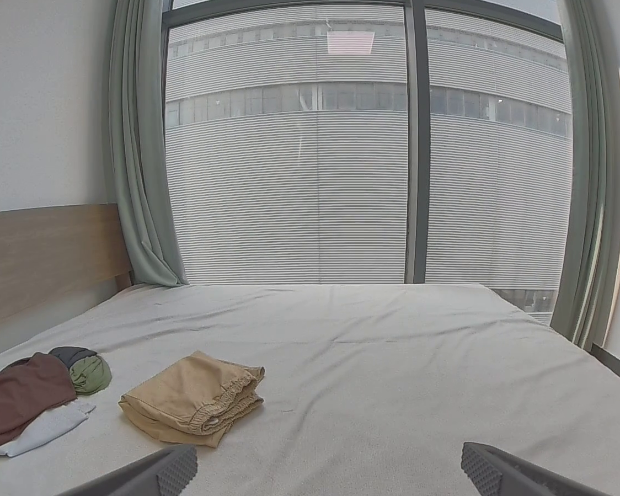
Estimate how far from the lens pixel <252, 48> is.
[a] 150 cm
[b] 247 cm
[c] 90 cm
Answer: [a] 150 cm
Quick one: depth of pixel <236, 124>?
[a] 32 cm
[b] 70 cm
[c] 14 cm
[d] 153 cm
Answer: [d] 153 cm
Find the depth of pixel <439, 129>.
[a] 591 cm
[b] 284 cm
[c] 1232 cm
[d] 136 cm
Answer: [d] 136 cm
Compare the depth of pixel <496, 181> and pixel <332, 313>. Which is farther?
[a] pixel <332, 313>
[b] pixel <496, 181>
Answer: [b] pixel <496, 181>
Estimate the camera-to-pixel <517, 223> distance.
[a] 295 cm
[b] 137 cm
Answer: [b] 137 cm
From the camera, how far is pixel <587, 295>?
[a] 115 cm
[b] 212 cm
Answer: [a] 115 cm
